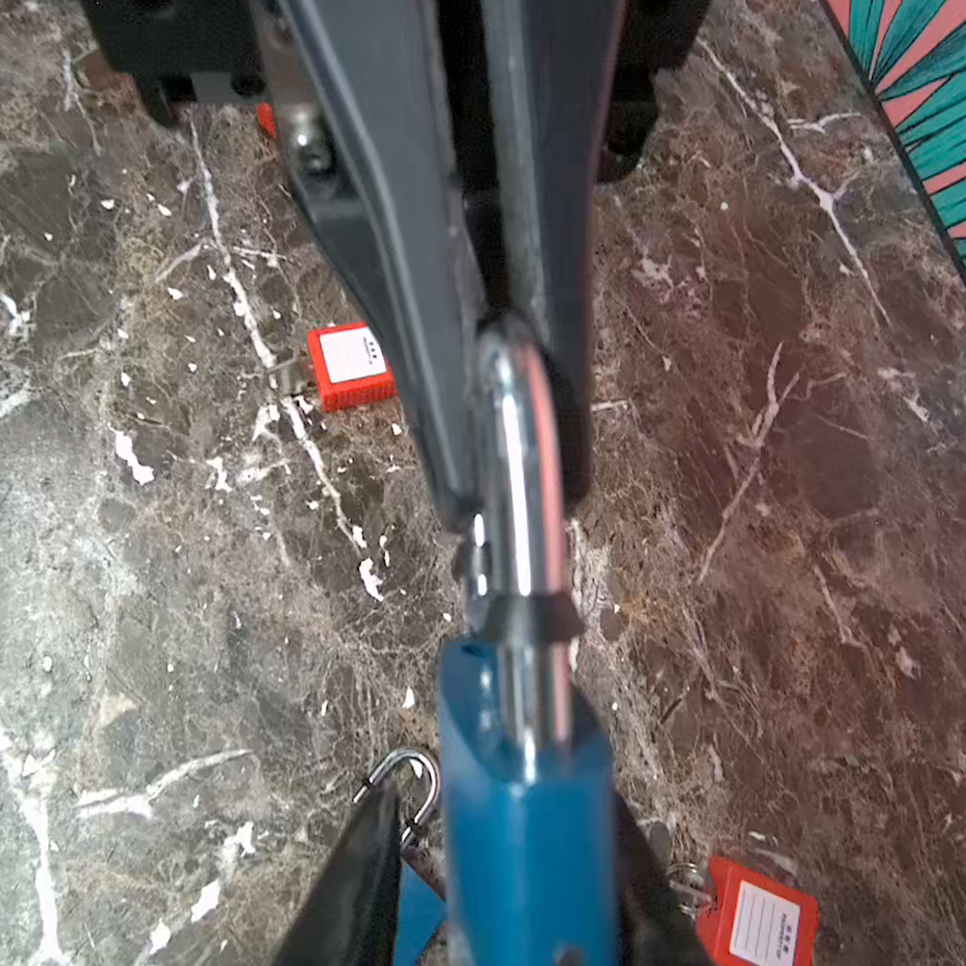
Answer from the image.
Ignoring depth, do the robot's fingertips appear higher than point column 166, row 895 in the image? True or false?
True.
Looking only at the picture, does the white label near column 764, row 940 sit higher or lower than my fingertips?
In the picture, the white label near column 764, row 940 appears lower than the fingertips.
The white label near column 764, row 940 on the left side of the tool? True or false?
False.
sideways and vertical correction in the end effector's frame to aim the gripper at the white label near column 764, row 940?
Shift 0.127 meters to the right and 0.224 meters down.
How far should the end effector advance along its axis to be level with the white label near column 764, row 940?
0.103 meters in the pointing direction.
